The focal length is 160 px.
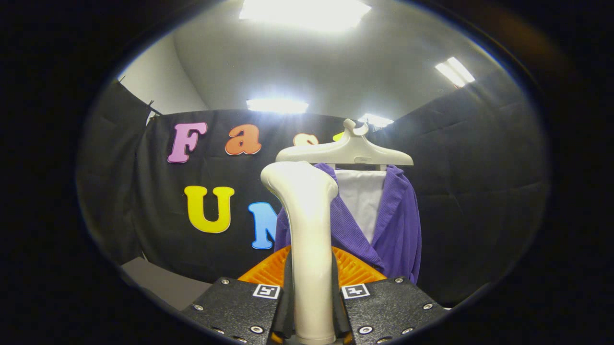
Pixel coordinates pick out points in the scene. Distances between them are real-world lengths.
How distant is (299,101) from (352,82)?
3.320 ft

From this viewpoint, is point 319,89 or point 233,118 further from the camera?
point 319,89

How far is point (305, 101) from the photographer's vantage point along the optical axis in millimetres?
2456

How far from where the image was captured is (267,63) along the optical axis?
1.471 m

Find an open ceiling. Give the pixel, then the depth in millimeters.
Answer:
(336, 67), 1642 millimeters

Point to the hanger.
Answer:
(345, 151)

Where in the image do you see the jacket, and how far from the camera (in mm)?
(398, 229), 315 mm

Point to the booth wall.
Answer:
[479, 191]

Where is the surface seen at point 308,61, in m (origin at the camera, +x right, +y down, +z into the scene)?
(-0.037, -1.789, 1.522)

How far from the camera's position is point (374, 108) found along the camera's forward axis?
2.597 m

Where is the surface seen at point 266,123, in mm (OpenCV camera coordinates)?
(-303, -433, 980)

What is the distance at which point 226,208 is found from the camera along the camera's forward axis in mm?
782

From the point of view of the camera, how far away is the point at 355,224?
305 mm

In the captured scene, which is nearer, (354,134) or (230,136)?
(354,134)

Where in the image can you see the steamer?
(307, 229)

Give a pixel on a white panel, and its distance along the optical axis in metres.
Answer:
(362,201), 0.336 metres

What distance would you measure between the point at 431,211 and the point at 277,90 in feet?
8.641

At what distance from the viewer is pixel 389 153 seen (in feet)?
1.294

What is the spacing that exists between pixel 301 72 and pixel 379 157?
2.178 m

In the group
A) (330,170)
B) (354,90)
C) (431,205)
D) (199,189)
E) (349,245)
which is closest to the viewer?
(349,245)

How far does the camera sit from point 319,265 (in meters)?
0.096

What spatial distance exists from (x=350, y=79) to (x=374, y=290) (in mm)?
2628

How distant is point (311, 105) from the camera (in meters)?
2.568
